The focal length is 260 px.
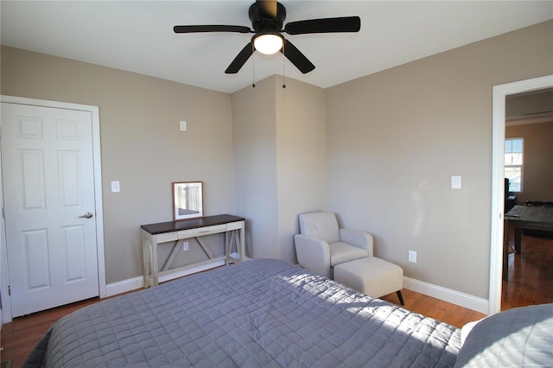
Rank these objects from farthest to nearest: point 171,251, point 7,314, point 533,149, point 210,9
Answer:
1. point 533,149
2. point 171,251
3. point 7,314
4. point 210,9

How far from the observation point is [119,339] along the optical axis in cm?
119

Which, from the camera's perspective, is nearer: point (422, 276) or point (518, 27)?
point (518, 27)

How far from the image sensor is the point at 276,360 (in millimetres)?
1061

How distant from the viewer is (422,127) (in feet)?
9.32

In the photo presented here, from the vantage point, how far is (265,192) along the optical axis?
11.2 feet

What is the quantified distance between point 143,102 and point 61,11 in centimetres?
125

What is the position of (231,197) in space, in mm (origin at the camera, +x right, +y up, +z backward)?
(-688, -203, -3953)

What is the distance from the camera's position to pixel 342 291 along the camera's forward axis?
1639 millimetres

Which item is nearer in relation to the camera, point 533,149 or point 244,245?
point 244,245

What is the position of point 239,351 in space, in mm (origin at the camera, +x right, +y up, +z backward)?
(-157, -714, -1113)

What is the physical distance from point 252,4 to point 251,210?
8.15 ft

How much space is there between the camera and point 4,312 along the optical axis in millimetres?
2387

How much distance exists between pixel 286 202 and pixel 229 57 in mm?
1781

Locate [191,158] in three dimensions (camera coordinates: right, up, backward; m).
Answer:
(-1.16, 0.35, -3.55)

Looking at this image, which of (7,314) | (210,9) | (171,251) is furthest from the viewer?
(171,251)

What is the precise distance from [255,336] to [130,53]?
2758 mm

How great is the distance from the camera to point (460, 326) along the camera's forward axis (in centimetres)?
228

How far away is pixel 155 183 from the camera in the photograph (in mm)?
3248

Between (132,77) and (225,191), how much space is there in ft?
6.04

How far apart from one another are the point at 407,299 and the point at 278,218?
5.43ft

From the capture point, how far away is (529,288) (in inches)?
115
